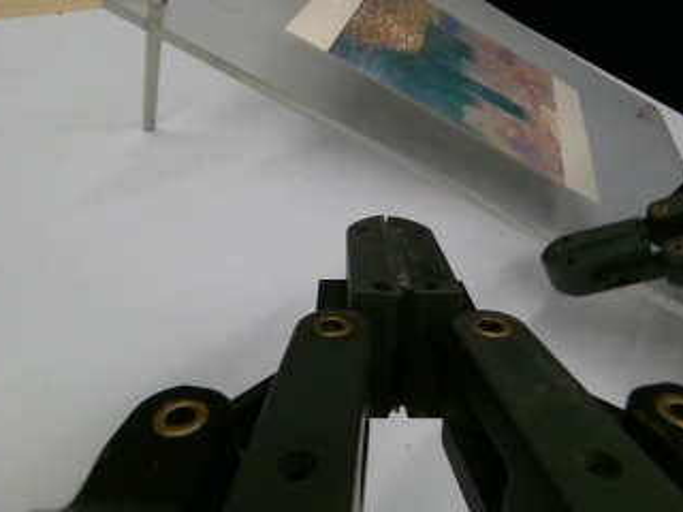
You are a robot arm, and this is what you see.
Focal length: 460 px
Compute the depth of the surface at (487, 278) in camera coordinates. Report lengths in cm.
22.2cm
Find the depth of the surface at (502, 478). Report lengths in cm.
6.6cm
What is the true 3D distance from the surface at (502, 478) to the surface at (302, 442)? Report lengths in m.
0.033m
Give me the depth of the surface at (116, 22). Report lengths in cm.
30.6cm
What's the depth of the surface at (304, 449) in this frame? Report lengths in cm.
5.1cm
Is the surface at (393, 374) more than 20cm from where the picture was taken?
nope
